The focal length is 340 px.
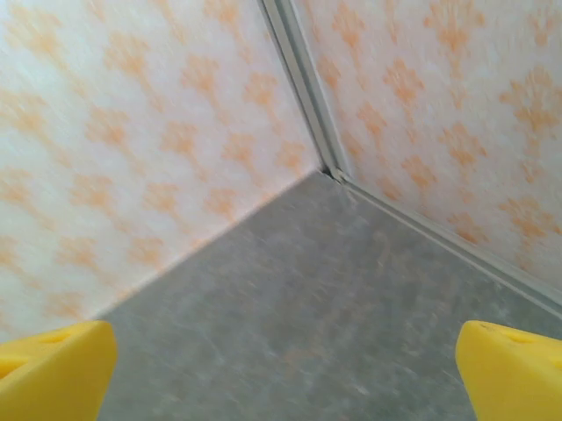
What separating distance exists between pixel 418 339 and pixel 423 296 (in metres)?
0.047

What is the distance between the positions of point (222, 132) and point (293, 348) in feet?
1.078

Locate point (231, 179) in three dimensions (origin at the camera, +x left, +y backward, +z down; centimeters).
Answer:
(8.7, -56.4, -4.6)

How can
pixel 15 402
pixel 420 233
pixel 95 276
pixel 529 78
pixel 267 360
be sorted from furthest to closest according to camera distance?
1. pixel 95 276
2. pixel 420 233
3. pixel 267 360
4. pixel 529 78
5. pixel 15 402

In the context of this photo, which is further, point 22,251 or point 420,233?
point 22,251

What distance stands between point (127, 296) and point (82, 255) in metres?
0.092

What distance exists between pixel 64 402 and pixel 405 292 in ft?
1.113

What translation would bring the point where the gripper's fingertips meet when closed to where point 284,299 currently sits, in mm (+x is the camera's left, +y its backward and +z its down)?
(0, -322, 76)

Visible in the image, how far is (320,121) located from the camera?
0.568 metres

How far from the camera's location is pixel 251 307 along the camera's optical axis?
1.396 ft

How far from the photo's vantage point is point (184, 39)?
17.84 inches

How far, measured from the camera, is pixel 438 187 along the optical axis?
42.3cm

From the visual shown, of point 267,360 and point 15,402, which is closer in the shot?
point 15,402

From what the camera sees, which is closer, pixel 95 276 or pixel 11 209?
pixel 11 209

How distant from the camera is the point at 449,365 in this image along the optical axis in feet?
0.962

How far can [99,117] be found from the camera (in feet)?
1.458

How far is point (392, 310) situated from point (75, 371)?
12.74 inches

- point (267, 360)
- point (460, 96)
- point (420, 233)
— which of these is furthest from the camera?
point (420, 233)

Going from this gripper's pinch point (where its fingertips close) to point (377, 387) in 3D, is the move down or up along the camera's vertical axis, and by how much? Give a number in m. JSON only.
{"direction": "down", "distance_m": 0.124}

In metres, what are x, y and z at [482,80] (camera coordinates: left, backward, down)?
(-0.164, -0.283, -0.106)

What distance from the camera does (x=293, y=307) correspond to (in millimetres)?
402

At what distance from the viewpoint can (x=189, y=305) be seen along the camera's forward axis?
46.8 centimetres

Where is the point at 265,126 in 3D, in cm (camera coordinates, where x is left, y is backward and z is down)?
(3.1, -55.5, -13.1)

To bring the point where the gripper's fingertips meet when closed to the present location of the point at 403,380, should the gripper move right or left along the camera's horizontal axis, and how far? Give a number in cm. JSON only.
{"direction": "right", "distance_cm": 10.4}

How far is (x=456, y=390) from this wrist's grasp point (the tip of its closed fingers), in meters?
0.258

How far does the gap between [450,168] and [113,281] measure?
1.670 ft

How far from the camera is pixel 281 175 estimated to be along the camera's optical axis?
60.5cm
